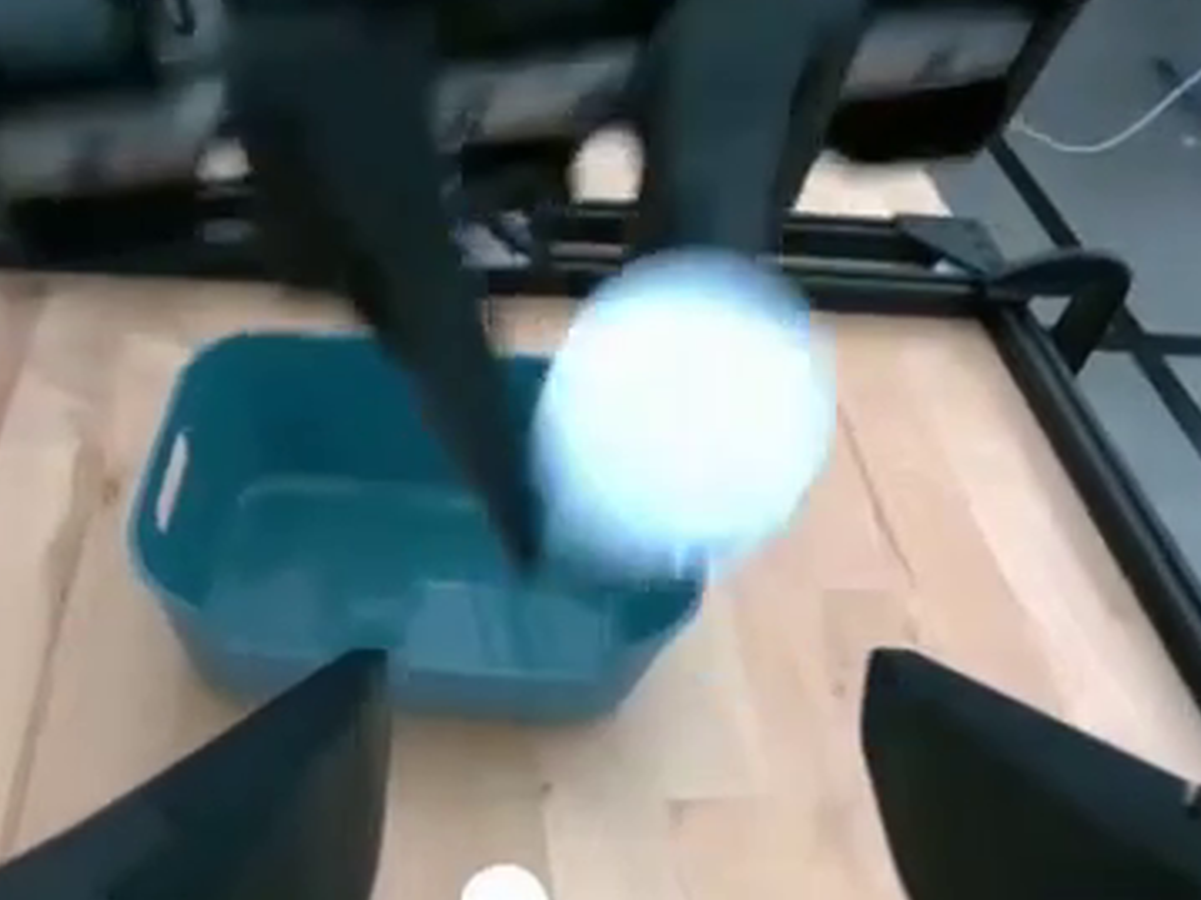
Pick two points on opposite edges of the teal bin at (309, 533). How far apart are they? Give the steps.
Actual size ≈ 19.1 cm
Opposite edges: (165, 419), (569, 717)
Size in pixels = √((569 - 165)² + (717 - 419)²) = 502 px
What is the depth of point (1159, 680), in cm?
48.4
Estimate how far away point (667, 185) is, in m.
0.158
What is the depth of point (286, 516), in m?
0.480
